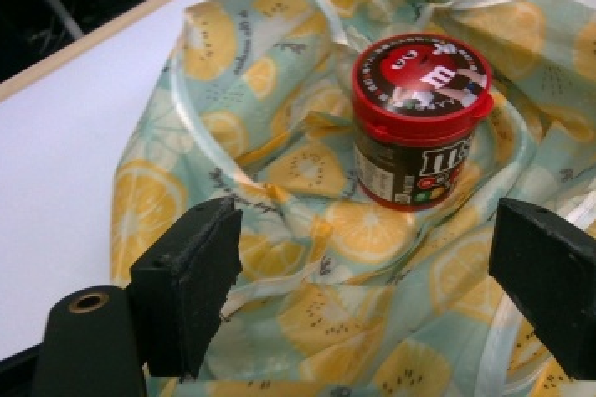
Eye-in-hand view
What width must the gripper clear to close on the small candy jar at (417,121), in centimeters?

Approx. 5.5 cm.

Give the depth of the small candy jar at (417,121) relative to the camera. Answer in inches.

Approx. 6.0 in.

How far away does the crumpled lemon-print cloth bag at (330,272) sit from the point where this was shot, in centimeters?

Approx. 19.5 cm.

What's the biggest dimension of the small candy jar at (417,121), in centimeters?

Approx. 9.3 cm.

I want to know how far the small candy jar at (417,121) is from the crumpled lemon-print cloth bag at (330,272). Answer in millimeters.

Approx. 91 mm.

